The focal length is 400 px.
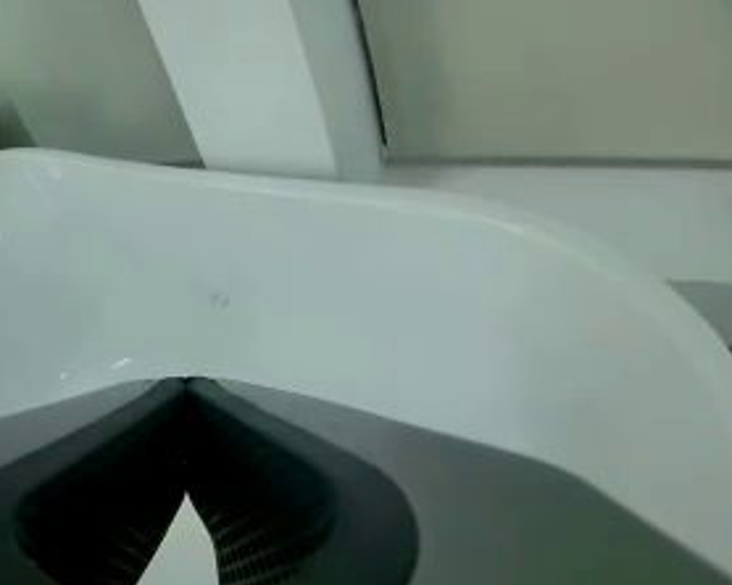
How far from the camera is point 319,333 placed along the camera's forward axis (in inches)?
23.57

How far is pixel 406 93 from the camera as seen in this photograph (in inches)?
22.07

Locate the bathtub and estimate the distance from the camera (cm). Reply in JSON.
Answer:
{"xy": [214, 270], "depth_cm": 59.9}

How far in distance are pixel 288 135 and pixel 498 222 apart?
0.258m

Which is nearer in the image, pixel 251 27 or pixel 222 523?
pixel 222 523

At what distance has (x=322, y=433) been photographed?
8.7cm

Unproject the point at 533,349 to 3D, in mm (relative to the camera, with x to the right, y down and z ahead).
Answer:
(175, 62, 455)

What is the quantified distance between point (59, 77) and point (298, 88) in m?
0.720

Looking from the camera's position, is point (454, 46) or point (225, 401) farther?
point (454, 46)

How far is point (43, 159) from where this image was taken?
1.887ft

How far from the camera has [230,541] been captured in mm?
104

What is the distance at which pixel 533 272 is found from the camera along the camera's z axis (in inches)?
16.49

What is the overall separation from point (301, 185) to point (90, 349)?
0.662 m

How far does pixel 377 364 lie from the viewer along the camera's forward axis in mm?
593

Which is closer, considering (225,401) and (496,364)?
(225,401)

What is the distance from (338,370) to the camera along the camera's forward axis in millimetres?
629

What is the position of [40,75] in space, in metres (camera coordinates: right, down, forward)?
(-0.771, -0.518, 0.647)

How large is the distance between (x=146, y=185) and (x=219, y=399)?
22.19 inches
